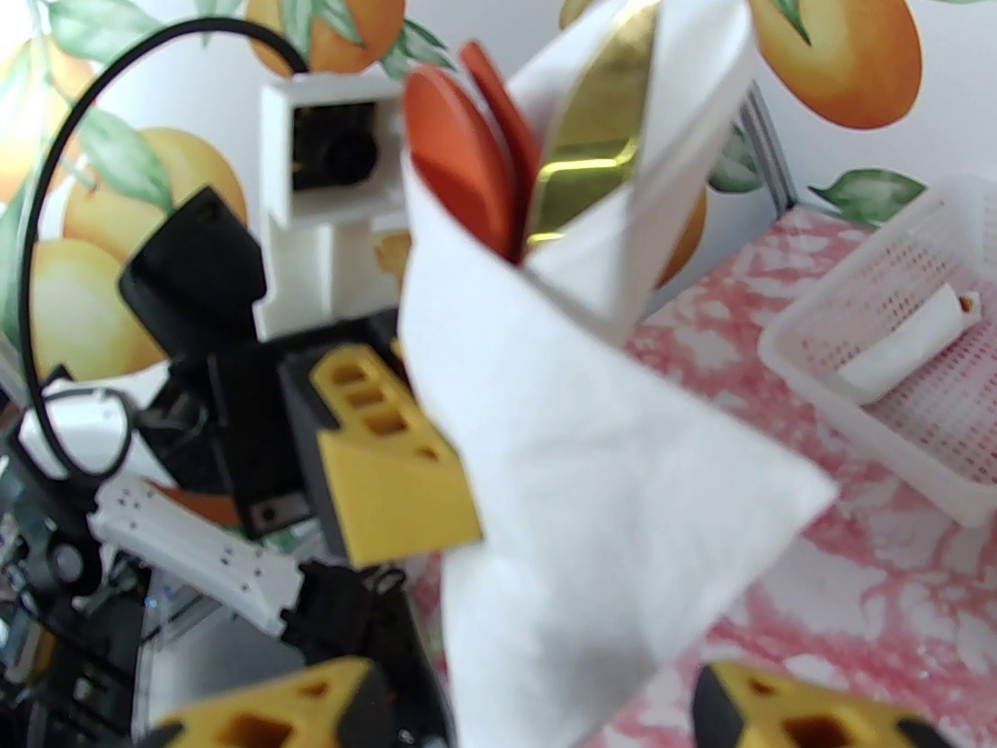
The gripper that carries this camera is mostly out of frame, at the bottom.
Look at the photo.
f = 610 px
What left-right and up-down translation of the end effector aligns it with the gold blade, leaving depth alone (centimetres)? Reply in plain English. Correction is 0.6 cm to the right and 8.1 cm up.
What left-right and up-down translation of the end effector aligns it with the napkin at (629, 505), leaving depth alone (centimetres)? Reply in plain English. Correction is 1.3 cm to the right and 2.4 cm up.
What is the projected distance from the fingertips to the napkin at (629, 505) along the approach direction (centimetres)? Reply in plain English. I'd say 2.4 cm.
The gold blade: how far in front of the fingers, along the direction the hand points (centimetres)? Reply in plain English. I'd say 3.8 cm.
